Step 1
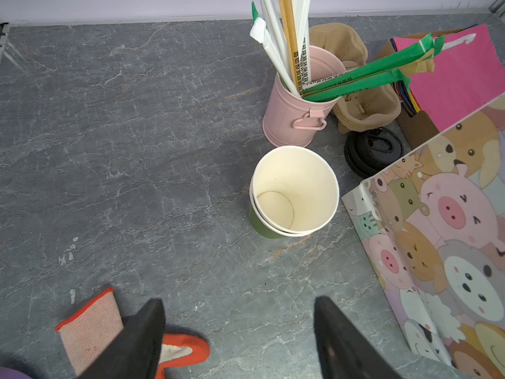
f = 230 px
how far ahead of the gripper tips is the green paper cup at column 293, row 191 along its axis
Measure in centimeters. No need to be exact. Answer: 21
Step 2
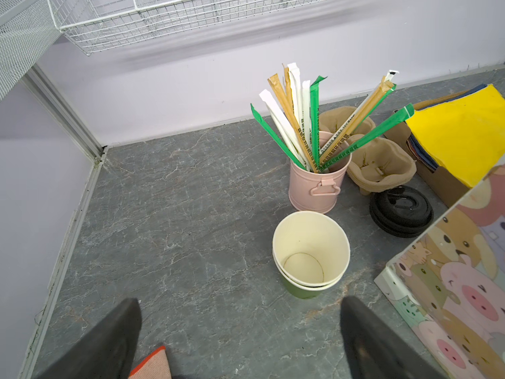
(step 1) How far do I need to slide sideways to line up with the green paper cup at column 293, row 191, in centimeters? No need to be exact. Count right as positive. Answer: 8
